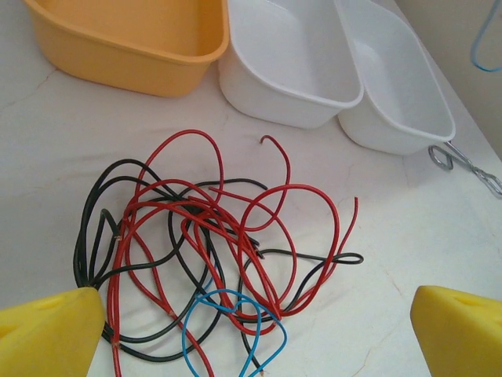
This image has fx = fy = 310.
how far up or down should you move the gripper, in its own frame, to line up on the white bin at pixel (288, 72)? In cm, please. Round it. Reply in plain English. Shift 3 centimeters up to line up.
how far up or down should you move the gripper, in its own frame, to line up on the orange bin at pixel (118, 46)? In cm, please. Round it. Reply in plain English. Shift 7 centimeters up to line up.
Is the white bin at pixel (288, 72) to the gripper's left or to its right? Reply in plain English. The white bin at pixel (288, 72)? right.
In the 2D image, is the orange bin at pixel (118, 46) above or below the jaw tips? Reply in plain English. In the 2D image, the orange bin at pixel (118, 46) is above the jaw tips.
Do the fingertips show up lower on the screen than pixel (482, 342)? No.
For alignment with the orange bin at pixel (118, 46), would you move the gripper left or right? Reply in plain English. My answer: left.
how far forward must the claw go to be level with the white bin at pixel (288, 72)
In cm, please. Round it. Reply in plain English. Close to 36 centimeters.
